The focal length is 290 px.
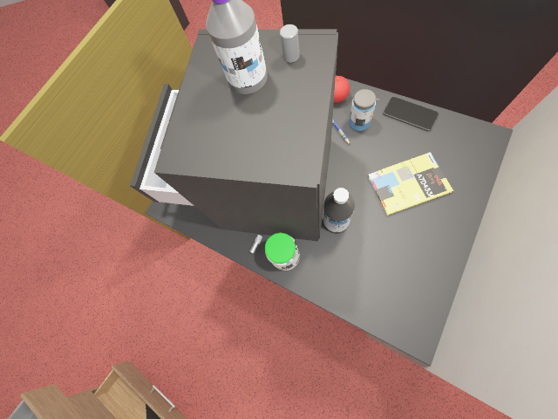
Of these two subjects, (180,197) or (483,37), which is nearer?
(180,197)

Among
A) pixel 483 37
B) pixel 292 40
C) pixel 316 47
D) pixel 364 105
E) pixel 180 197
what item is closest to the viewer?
pixel 292 40

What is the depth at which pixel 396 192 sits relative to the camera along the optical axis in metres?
0.762

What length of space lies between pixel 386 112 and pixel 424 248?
39.9 cm

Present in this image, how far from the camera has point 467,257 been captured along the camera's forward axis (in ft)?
2.294

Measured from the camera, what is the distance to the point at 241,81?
1.538 ft

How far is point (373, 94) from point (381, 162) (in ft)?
0.587

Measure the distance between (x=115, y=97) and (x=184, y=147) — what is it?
0.680 meters

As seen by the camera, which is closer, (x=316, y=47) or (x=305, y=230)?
(x=316, y=47)

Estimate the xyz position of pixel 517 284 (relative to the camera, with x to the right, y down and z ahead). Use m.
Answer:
(0.383, 0.120, 0.470)

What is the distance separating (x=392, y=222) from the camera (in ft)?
2.458

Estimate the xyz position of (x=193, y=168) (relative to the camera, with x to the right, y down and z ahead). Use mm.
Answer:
(-134, -64, 462)

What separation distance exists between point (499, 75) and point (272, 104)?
858 millimetres

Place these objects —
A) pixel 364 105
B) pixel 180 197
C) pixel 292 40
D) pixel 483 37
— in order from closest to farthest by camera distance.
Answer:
pixel 292 40, pixel 180 197, pixel 364 105, pixel 483 37

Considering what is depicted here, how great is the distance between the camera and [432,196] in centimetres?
74.6

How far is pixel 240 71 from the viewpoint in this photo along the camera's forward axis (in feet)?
1.470

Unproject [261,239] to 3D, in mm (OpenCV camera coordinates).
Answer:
(-47, 79, 772)

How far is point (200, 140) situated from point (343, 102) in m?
0.560

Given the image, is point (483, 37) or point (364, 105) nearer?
point (364, 105)

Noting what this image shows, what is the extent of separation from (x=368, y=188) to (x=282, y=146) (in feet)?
1.342

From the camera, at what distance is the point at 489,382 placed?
43.0cm

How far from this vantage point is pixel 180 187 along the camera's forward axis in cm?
51.8

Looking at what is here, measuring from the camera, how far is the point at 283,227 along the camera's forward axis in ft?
2.214
